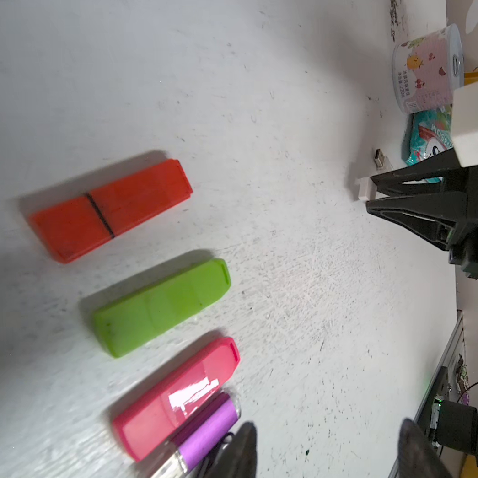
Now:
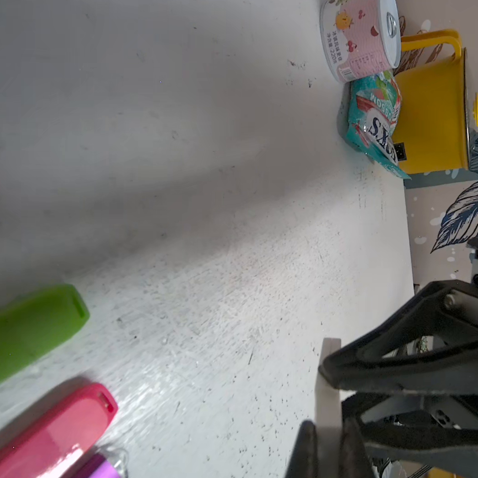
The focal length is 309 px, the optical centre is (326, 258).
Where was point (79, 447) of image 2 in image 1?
[217, 382]
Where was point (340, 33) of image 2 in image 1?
[410, 72]
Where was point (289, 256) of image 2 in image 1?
[356, 263]
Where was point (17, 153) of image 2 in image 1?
[201, 163]
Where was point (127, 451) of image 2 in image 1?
[238, 397]
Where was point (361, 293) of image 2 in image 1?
[410, 308]
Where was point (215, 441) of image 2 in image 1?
[292, 410]
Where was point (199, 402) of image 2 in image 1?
[285, 373]
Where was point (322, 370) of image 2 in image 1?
moved
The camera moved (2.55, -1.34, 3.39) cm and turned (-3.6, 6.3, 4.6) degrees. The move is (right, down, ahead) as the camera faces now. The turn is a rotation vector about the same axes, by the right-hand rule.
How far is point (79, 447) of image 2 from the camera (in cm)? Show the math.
Same point in image 1: (217, 382)
Lens distortion: small, but non-square pixels can throw off triangulation
Depth by eye: about 11.2 cm
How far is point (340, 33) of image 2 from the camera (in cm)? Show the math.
Same point in image 1: (410, 72)
Lens distortion: small, but non-square pixels can throw off triangulation
Depth by eye: about 30.3 cm
